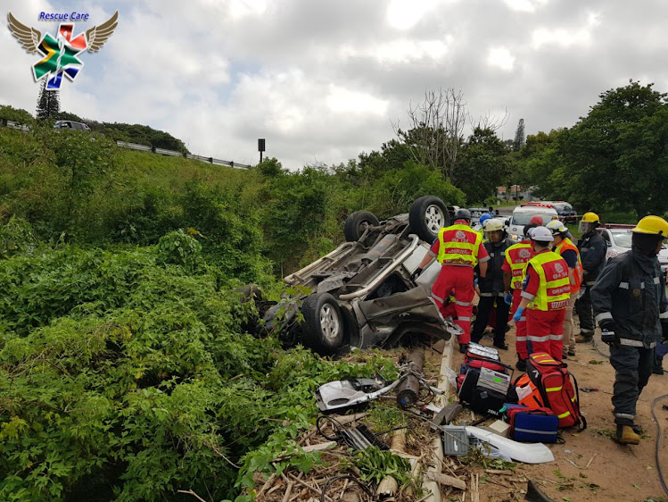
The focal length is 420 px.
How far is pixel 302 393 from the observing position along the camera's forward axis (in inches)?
145

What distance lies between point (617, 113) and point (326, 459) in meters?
29.5

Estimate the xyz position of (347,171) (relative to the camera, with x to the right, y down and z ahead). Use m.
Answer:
(0.55, -3.29, 17.47)

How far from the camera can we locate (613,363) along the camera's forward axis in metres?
3.91

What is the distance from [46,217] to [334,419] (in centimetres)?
776

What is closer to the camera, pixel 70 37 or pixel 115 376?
pixel 115 376

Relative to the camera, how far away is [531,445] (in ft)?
11.8

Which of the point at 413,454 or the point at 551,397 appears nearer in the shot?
the point at 413,454

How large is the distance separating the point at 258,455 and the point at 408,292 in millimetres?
3222

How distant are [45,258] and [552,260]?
6151 mm

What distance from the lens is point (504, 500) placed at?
298cm

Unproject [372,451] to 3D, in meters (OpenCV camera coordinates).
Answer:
(0.26, 1.35, 2.86)

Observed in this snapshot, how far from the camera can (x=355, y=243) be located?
309 inches

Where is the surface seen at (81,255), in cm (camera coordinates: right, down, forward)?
(-322, 6, 541)

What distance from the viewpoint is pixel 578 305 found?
6898 mm

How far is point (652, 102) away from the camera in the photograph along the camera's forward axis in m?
24.6

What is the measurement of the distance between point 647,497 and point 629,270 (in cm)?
186

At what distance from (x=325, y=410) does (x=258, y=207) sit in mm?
9687

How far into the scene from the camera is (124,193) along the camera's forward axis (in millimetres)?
8942

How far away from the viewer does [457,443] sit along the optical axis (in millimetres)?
3402

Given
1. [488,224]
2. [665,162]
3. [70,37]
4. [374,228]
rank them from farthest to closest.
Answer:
[665,162] → [70,37] → [374,228] → [488,224]

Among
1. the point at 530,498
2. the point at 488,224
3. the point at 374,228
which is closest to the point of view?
the point at 530,498
